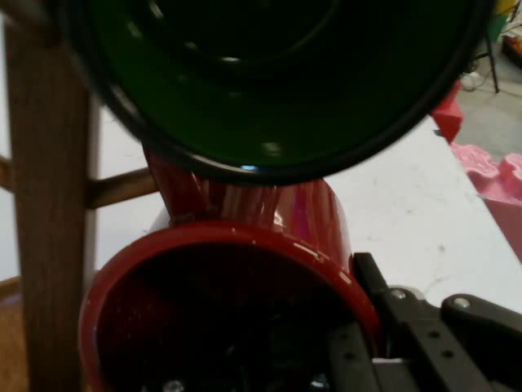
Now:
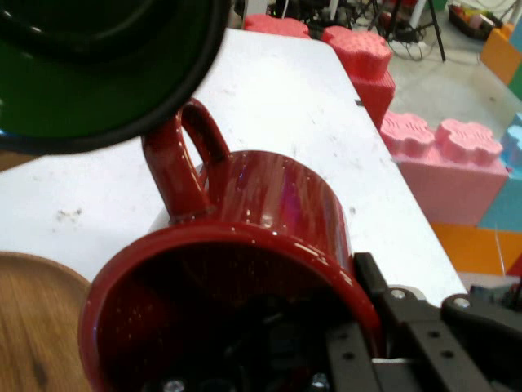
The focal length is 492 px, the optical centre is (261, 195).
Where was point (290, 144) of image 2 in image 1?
[372, 173]
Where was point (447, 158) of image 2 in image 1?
[510, 194]
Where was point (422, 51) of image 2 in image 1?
[475, 82]
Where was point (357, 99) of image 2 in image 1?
[436, 128]
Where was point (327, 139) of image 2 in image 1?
[407, 169]
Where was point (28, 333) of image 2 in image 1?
hidden
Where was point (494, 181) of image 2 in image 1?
out of view
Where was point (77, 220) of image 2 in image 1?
hidden
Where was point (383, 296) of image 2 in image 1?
on the gripper
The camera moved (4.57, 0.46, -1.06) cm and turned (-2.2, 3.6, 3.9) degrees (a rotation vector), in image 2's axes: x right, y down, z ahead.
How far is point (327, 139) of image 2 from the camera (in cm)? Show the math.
In image 1: (407, 169)
Lens distortion: small
Corrected for the turn = (407, 169) rotated by (2.2, -3.6, -3.9) degrees = (372, 142)
Disparity in x = 372 - 327 = 45 px
Pixels from centre = 372 - 261 = 111 px
Depth = (focal length * move right - pixels from centre * move ahead) / disparity = (492 * 4.57 - 111 * (-1.06)) / 45 = (2248.44 - (-117.66)) / 45 = 2366.1 / 45 = 52.6 cm
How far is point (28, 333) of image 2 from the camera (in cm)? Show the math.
In image 1: hidden, so can't triangulate
Depth: about 29.1 cm
